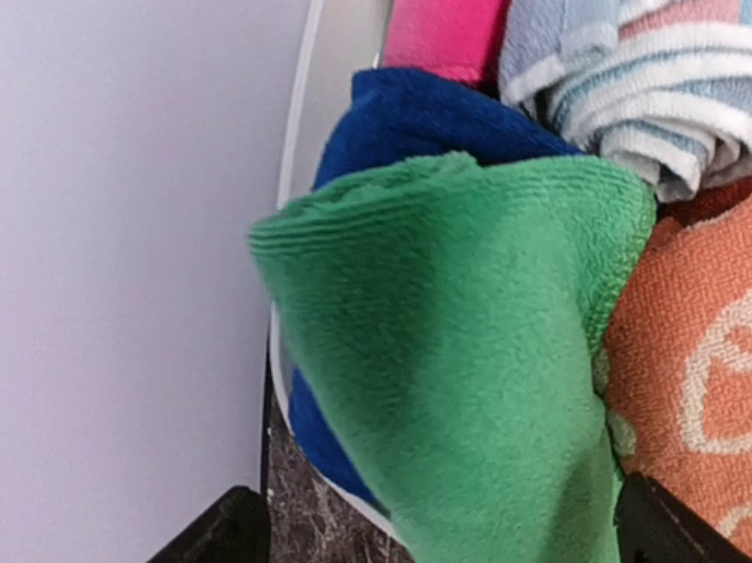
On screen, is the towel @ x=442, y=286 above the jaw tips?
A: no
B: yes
B
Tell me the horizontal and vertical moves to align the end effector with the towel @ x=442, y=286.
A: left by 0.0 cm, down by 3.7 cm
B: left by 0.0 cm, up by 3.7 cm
B
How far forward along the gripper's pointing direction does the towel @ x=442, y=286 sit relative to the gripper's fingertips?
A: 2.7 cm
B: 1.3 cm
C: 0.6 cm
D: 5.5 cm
A
